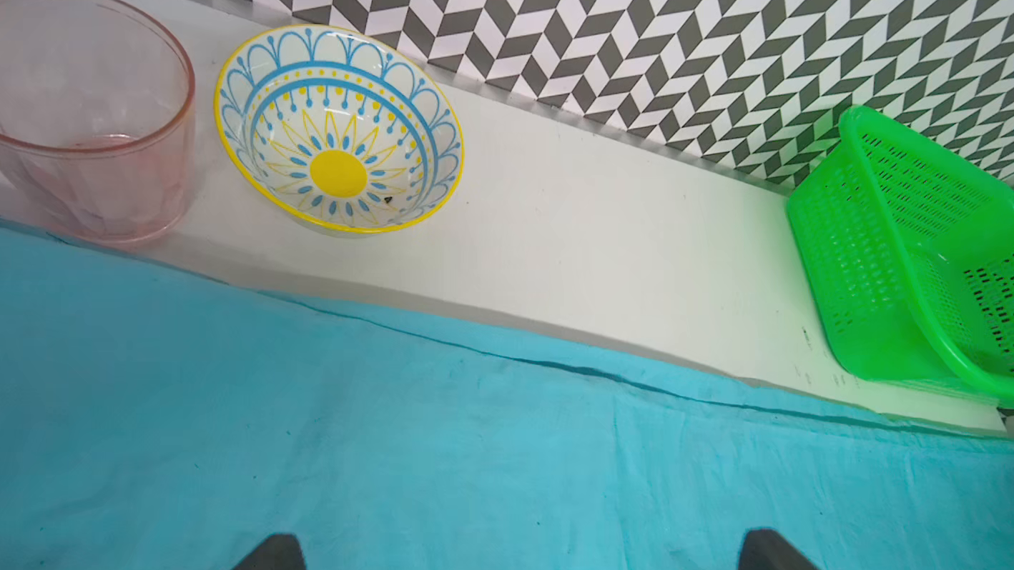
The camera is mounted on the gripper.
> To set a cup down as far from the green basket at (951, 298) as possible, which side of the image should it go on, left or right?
left
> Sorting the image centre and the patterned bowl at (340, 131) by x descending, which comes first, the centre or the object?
the centre
